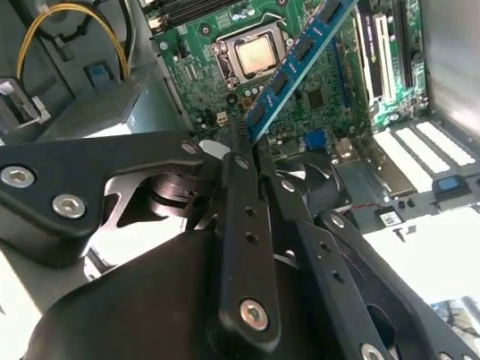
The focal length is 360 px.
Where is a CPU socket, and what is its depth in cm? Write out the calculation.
Location: (249, 54)
Endpoints: (219, 65), (283, 42)
Size in pixels = sqrt((283 - 219)^2 + (65 - 42)^2) = 68 px
Actual size: about 6.5 cm
Depth = focal length * actual size / size in pixels = 360 * 6.5 / 68 = 34.4 cm
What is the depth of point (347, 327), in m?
0.070
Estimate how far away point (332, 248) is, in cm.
9.6
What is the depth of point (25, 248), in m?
0.073
